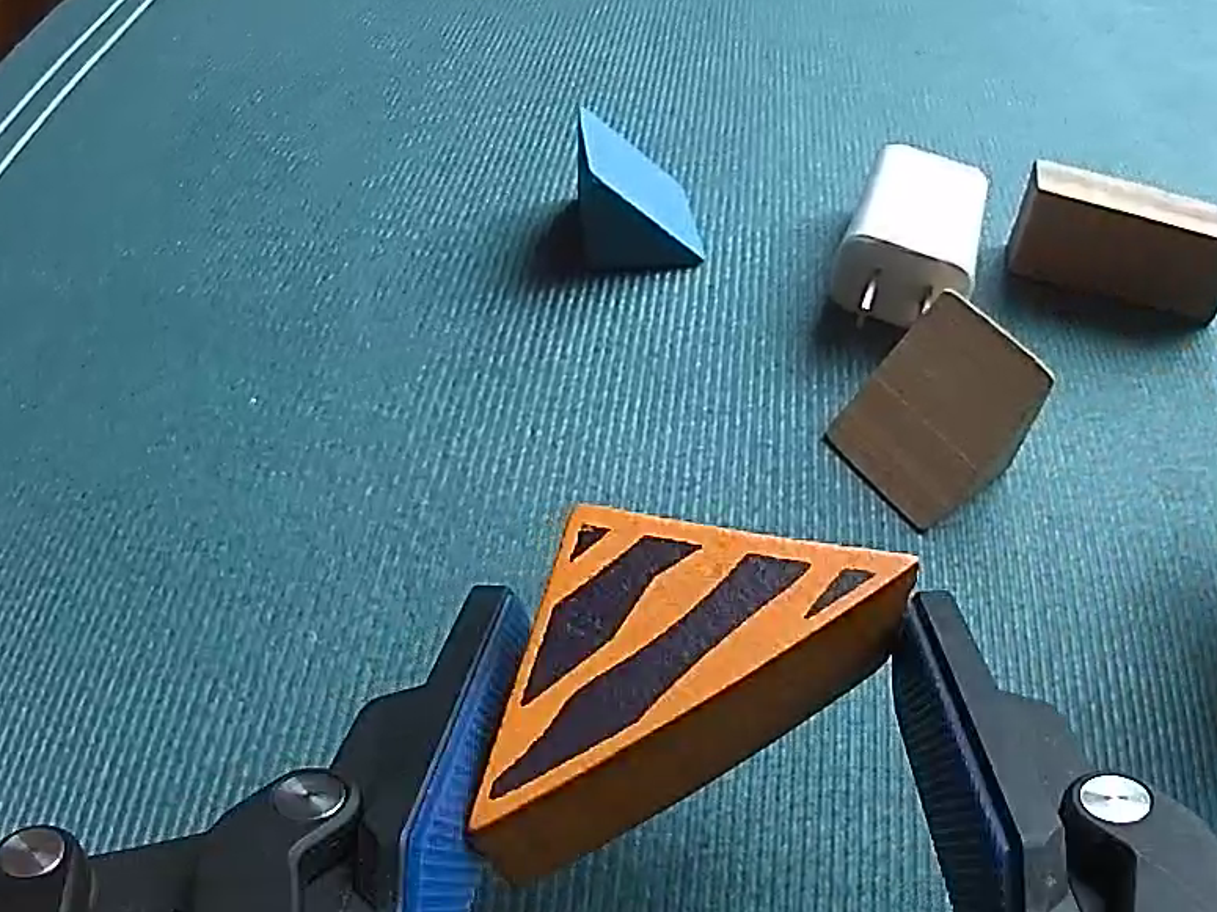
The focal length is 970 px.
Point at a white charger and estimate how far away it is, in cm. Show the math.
Position in the image: (908, 248)
Endpoints: (853, 220), (977, 260)
Size in the image = √((977 − 853)² + (260 − 220)²) = 130 px
Actual size ≈ 2.9 cm
Distance from the camera = focal length × actual size ÷ size in the image = 970 × 2.9 ÷ 130 = 21.6 cm
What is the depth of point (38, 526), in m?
0.15
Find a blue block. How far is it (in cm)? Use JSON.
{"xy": [638, 220], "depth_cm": 21.1}
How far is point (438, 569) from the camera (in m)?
0.16
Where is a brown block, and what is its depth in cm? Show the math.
Position in the image: (935, 424)
Endpoints: (878, 492), (1009, 336)
Size in the image = √((1009 − 878)² + (492 − 336)²) = 204 px
Actual size ≈ 3.9 cm
Distance from the camera = focal length × actual size ÷ size in the image = 970 × 3.9 ÷ 204 = 18.5 cm
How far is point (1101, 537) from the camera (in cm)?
18.1
